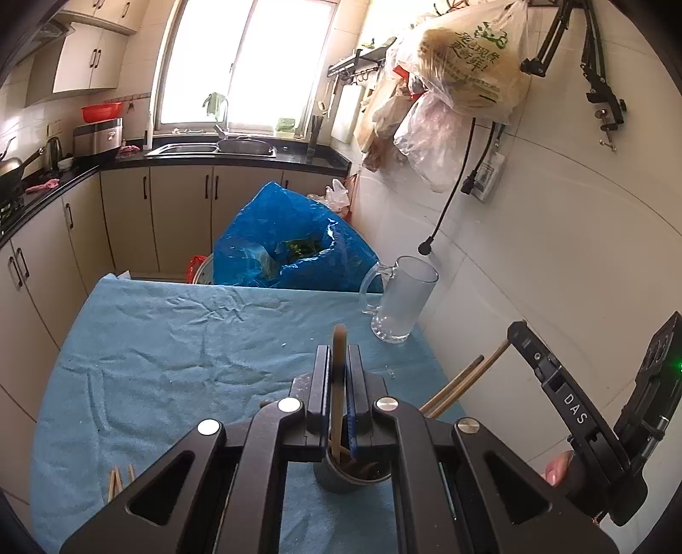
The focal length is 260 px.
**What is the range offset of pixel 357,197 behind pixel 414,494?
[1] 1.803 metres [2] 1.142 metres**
[2]

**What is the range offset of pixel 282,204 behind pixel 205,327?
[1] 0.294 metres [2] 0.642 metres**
[1]

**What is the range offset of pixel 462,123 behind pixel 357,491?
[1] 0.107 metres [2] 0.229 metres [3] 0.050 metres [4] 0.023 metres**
[2]

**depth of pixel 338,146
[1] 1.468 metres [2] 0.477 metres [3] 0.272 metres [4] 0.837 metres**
[1]

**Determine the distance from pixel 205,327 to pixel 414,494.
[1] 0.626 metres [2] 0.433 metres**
[2]

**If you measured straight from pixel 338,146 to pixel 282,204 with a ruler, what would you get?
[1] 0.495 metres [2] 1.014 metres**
[2]

